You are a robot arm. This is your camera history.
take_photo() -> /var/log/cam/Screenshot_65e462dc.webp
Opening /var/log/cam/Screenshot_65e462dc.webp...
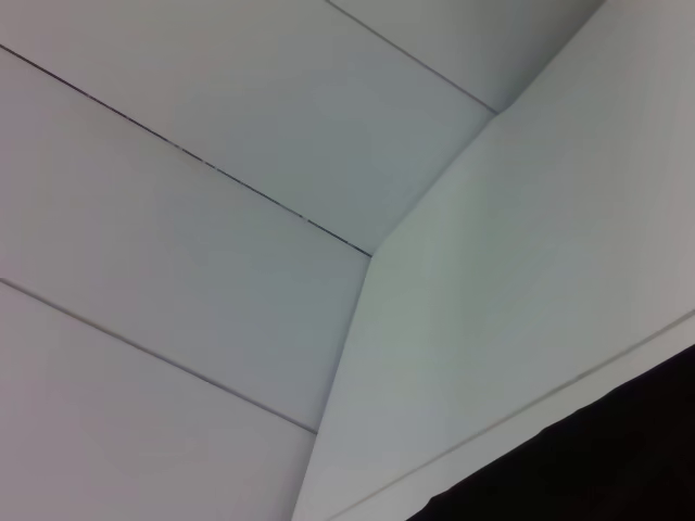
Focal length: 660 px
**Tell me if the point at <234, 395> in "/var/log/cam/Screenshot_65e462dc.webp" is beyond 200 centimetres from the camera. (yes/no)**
No

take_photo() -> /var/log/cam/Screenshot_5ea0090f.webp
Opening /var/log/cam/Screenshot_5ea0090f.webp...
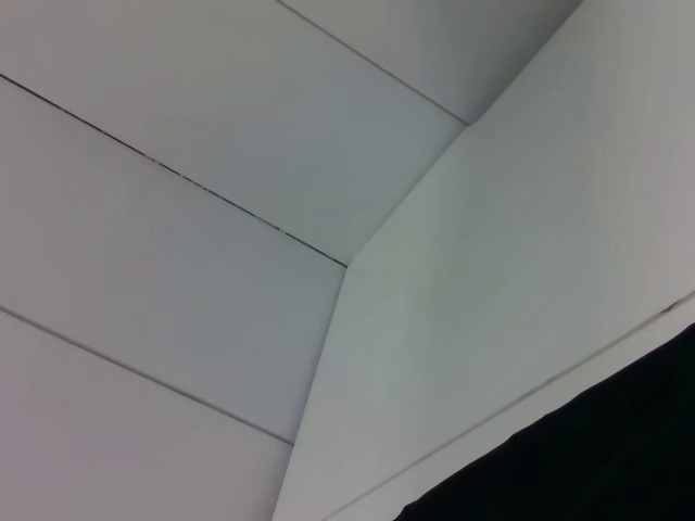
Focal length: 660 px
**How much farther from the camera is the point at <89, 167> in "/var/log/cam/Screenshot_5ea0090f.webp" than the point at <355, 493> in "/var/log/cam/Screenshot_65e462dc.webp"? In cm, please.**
36.4

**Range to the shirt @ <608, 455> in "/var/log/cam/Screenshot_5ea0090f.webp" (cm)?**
40.8

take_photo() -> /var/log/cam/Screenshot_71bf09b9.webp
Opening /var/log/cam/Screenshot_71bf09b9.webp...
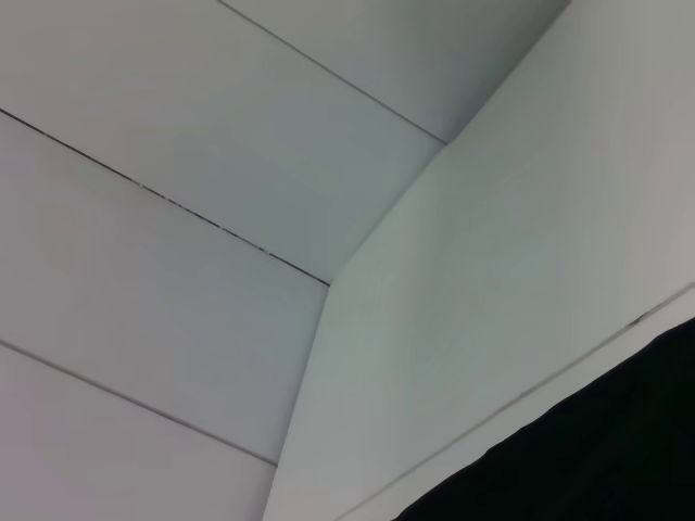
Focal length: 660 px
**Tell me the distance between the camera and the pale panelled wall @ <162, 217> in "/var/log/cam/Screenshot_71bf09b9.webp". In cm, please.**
121.2

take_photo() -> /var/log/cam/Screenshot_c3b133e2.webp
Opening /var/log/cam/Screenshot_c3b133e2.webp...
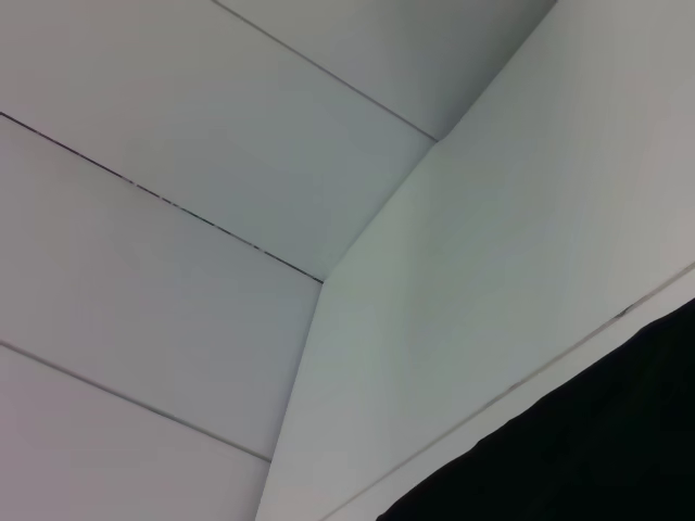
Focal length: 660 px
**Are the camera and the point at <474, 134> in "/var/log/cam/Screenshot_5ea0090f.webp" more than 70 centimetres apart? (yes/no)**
Yes

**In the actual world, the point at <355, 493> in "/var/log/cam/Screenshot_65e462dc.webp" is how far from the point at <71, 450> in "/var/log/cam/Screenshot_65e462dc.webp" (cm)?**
38.4

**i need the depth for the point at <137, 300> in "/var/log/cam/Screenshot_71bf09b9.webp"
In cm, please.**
109.1

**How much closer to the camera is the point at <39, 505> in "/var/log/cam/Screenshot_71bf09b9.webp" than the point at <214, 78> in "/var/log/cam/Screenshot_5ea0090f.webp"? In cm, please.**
23.0

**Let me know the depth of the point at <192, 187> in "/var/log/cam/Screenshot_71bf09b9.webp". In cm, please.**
121.3

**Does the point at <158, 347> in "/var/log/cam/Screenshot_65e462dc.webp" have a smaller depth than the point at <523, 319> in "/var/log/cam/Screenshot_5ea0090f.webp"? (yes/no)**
No

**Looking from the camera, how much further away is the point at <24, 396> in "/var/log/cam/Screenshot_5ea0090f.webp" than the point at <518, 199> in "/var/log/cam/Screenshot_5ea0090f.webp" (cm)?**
15.4

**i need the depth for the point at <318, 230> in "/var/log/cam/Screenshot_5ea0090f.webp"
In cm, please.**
127.0

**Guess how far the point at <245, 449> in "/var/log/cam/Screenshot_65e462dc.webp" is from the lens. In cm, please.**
98.2

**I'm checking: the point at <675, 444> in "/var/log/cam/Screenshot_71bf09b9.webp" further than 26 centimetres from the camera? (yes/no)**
Yes

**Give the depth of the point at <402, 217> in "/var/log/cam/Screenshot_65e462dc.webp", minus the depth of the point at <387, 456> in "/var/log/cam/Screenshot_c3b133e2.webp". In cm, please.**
55.8

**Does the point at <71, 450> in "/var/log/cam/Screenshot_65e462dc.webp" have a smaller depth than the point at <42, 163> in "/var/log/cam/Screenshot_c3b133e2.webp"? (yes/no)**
Yes

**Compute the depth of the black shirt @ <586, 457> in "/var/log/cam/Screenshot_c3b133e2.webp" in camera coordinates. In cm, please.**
40.0

